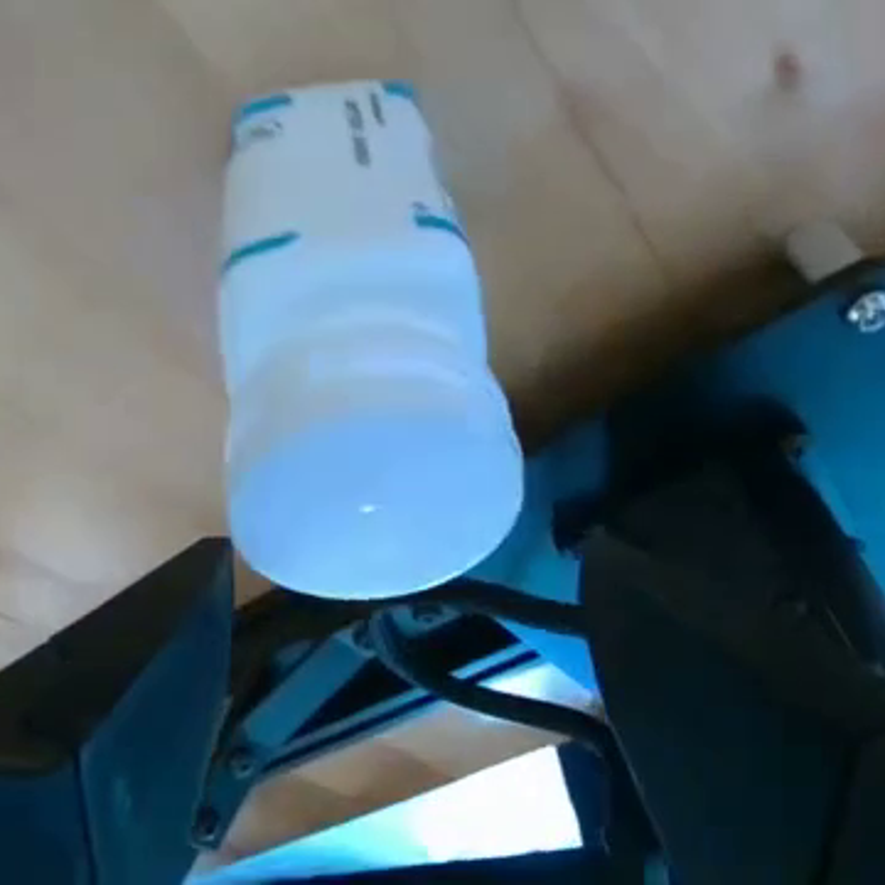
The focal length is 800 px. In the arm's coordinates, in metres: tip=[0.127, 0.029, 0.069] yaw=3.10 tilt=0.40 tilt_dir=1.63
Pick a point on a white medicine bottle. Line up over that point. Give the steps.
White medicine bottle: at (355, 345)
Going straight down, the gripper lands at: (421, 568)
Error right in the picture ≈ -0.009 m
Error up in the picture ≈ 0.028 m
Picture right, in the arm's axes = (cos(yaw), sin(yaw)) = (cos(3.10), sin(3.10)) = (-0.999, 0.042)
Picture up, in the arm's axes = (-sin(yaw), cos(yaw)) = (-0.042, -0.999)
Move = error right × picture right + error up × picture up = -0.009 × (-0.999, 0.042) + 0.028 × (-0.042, -0.999) = (0.008, -0.028) m
Goal = tip + move = (0.127, 0.029) + (0.008, -0.028) = (0.135, 0.001) m
Length of the move = √(0.008² + (-0.028)²) = 0.029 m
Lined up already (within 0.02 m)? 0.029 ≥ 0.02, so no
